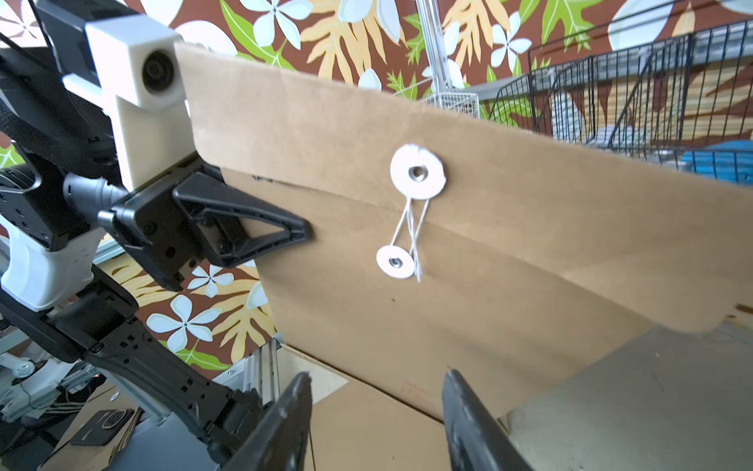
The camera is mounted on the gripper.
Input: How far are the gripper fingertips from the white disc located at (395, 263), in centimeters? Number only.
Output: 7.4
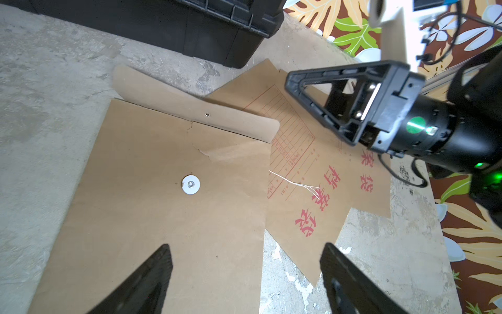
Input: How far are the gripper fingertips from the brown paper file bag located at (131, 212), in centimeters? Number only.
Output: 18.2
